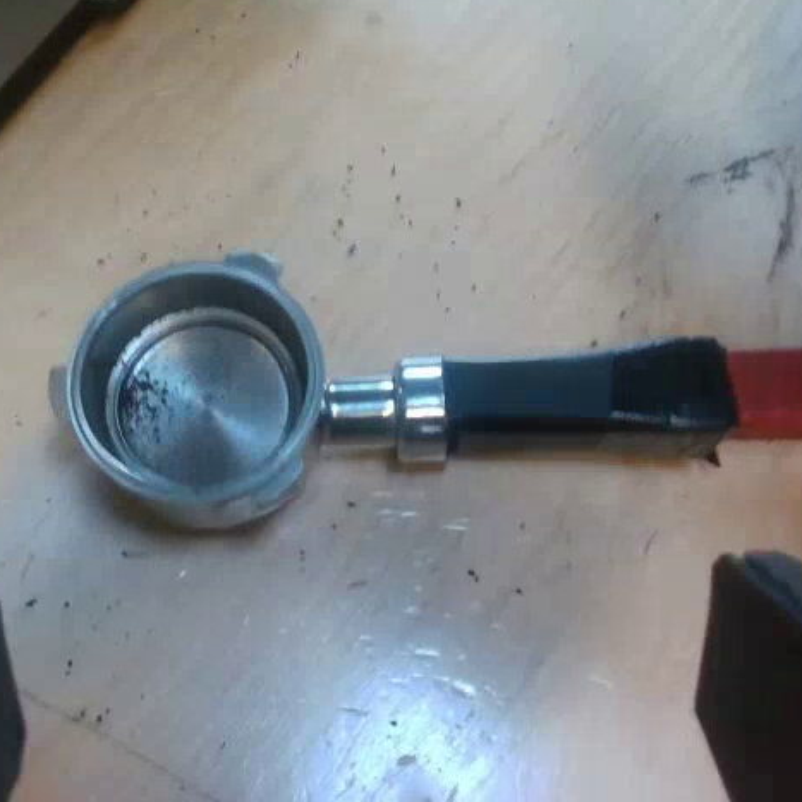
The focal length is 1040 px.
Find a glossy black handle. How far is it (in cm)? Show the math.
Location: (658, 397)
Opposite edges: (445, 397), (734, 397)
Size in the image = 734 − 445 = 289 px
Physical size ≈ 7.0 cm
Distance = focal length × physical size ÷ size in the image = 1040 × 7.0 ÷ 289 = 25.2 cm
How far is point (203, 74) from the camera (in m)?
0.321
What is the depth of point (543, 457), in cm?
27.7
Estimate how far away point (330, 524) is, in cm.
26.7
